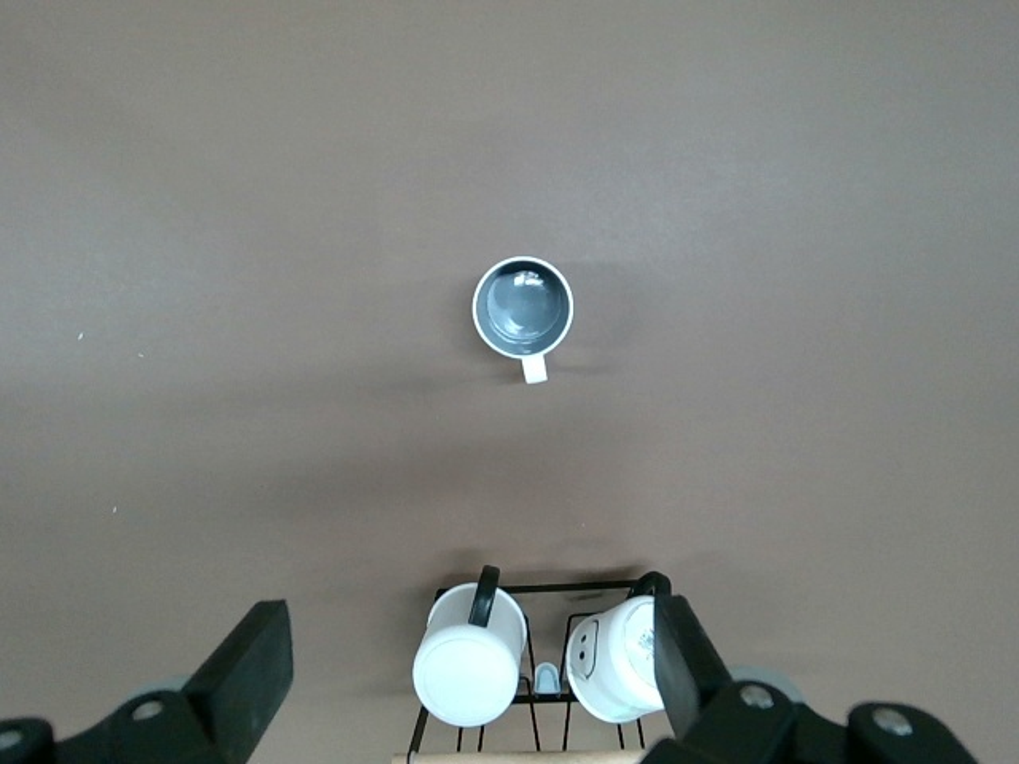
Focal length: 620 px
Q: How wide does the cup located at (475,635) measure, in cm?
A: 8.3 cm
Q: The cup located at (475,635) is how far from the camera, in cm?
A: 50.3 cm
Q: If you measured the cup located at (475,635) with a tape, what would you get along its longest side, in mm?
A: 127 mm
